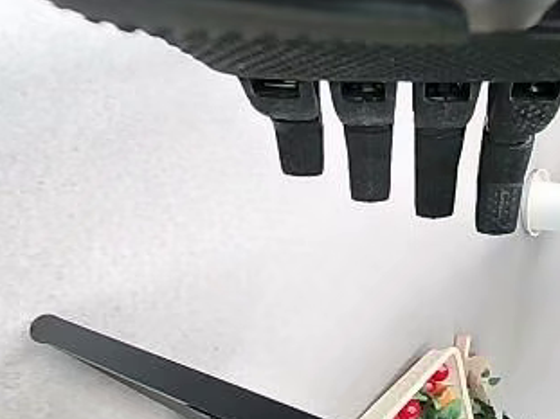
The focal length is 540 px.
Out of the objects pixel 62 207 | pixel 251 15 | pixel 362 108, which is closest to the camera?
pixel 251 15

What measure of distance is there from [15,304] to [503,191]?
2.001ft

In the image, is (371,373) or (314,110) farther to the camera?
(371,373)

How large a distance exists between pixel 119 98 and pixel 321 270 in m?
0.458

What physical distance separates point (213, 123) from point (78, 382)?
377 mm

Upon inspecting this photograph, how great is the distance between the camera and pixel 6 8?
63.0 cm

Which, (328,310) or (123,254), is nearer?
(123,254)

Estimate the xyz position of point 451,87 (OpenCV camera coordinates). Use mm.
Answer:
(35, -25, 110)

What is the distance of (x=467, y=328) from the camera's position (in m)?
1.463

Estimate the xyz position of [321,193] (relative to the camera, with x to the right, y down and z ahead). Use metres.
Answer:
(0.077, -0.030, 0.989)

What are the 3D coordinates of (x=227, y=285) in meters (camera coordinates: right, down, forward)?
(-0.075, 0.115, 0.854)

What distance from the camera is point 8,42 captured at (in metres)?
0.633

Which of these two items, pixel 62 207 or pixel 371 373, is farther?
pixel 371 373

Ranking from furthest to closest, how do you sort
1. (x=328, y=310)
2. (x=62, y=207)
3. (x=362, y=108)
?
(x=328, y=310)
(x=62, y=207)
(x=362, y=108)

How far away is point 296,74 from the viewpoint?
0.308 ft

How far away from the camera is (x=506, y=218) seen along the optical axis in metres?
0.164

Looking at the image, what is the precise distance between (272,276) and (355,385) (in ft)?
1.184

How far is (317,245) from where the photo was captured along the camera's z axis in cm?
99.6

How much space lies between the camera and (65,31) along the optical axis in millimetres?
672

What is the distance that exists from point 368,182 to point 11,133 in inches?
21.70

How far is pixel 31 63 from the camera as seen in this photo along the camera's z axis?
649 millimetres

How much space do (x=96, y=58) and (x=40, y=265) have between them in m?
0.243

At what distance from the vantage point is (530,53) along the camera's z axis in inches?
2.96
